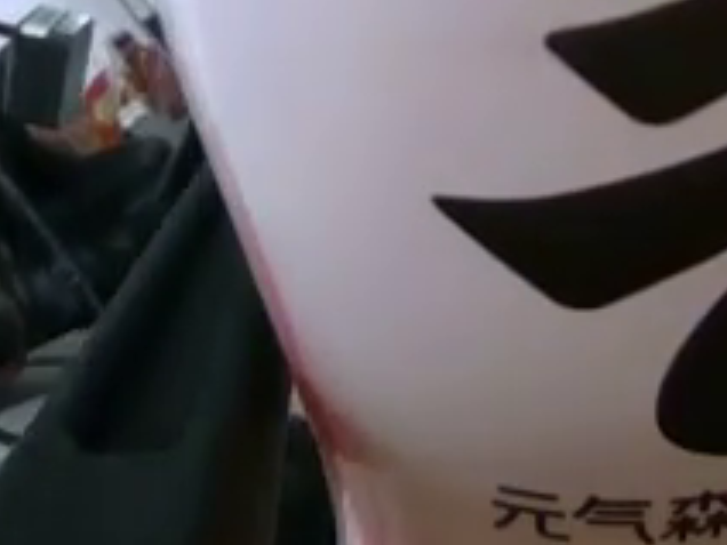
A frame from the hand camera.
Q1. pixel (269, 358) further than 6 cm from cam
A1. Yes

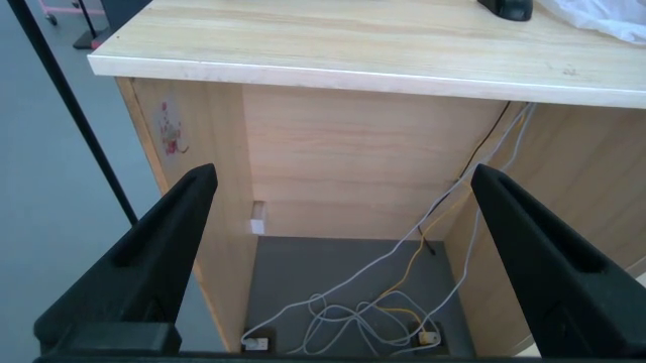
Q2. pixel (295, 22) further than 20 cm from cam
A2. Yes

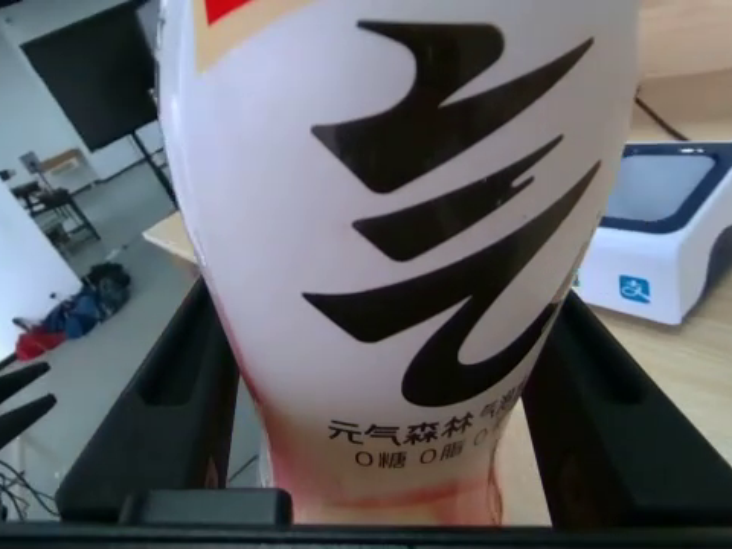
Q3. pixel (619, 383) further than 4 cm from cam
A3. Yes

